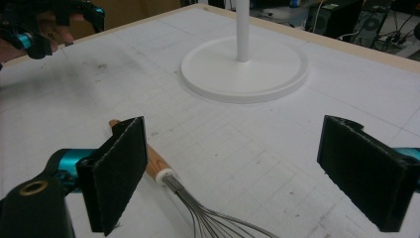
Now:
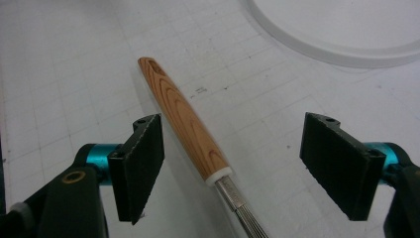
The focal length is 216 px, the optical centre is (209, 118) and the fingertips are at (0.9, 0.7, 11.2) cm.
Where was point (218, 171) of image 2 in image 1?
[162, 170]
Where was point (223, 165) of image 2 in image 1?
[166, 167]
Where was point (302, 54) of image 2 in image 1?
[221, 101]
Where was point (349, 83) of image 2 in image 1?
[252, 112]
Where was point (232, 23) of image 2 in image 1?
[174, 93]
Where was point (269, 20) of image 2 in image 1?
[196, 86]
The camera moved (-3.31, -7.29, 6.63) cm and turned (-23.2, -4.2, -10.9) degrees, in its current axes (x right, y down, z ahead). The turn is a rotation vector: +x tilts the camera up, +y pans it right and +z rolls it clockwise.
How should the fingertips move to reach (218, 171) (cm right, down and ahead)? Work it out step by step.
Same point in image 1: (162, 170)
Lens distortion: small
With the camera's turn undone = (162, 170) rotated by (23.2, 4.2, 10.9) degrees = (178, 73)
Disparity in y = 73 − 171 = -98 px
Pixels from centre = 73 − 118 = -45 px
Depth = (focal length × move down − pixels from centre × move ahead) / disparity = (216 × (-7.29) − (-45) × 6.63) / (-98) = (-1574.64 − (-298.35)) / (-98) = -1276.29 / (-98) = 13.0 cm
Right of the camera = (x − centre x) × depth / focal length = (218 − 209) × 13.0 / 216 = 0.5 cm
Down from the camera = (y − centre y) × depth / focal length = (171 − 118) × 13.0 / 216 = 3.2 cm
Offset = (right, down, depth) − fingertips = (0.5, 3.2, 13.0) − (0.9, 0.7, 11.2) = (-0.4, 2.5, 1.8) cm
Between the fingers? no
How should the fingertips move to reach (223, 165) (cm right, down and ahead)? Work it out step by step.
Same point in image 1: (166, 167)
Lens distortion: small
With the camera's turn undone = (166, 167) rotated by (23.2, 4.2, 10.9) degrees = (182, 71)
Disparity in y = 71 − 165 = -94 px
Pixels from centre = 71 − 118 = -47 px
Depth = (focal length × move down − pixels from centre × move ahead) / disparity = (216 × (-7.29) − (-47) × 6.63) / (-94) = (-1574.64 − (-311.61)) / (-94) = -1263.03 / (-94) = 13.4 cm
Right of the camera = (x − centre x) × depth / focal length = (223 − 209) × 13.4 / 216 = 0.9 cm
Down from the camera = (y − centre y) × depth / focal length = (165 − 118) × 13.4 / 216 = 2.9 cm
Offset = (right, down, depth) − fingertips = (0.9, 2.9, 13.4) − (0.9, 0.7, 11.2) = (0.0, 2.2, 2.2) cm
Between the fingers? no
